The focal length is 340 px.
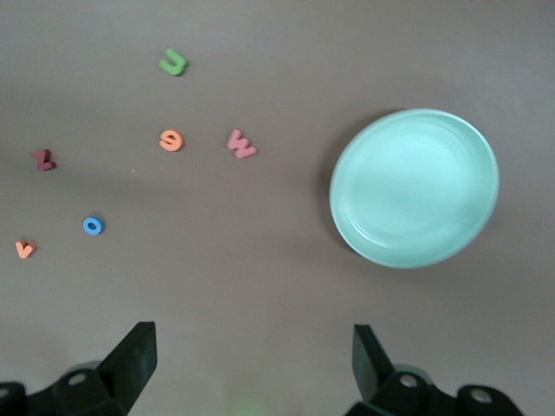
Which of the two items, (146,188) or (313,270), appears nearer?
(146,188)

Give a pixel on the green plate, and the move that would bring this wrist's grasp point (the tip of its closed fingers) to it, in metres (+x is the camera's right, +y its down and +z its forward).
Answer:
(414, 186), offset (0.180, -0.088, 0.258)

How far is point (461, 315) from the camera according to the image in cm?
48.7

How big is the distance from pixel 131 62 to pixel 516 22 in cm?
43.1

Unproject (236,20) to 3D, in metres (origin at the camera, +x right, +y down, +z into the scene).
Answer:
(-0.048, -0.210, 0.370)

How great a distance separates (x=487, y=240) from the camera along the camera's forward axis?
446mm

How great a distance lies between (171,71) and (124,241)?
0.785 feet

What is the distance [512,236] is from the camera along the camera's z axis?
0.443m

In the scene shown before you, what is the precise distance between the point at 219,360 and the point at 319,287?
0.680 feet

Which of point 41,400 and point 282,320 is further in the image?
point 282,320

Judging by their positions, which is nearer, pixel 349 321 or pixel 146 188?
pixel 146 188

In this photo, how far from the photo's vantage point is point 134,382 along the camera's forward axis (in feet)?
0.417

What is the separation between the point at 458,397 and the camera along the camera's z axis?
9.8cm

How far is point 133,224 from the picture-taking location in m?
0.459

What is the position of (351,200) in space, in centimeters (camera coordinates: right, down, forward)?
(9.2, -1.1, 42.9)

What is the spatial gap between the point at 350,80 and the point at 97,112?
308 millimetres

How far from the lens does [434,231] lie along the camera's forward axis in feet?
1.439

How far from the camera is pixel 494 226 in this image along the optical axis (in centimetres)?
43.9
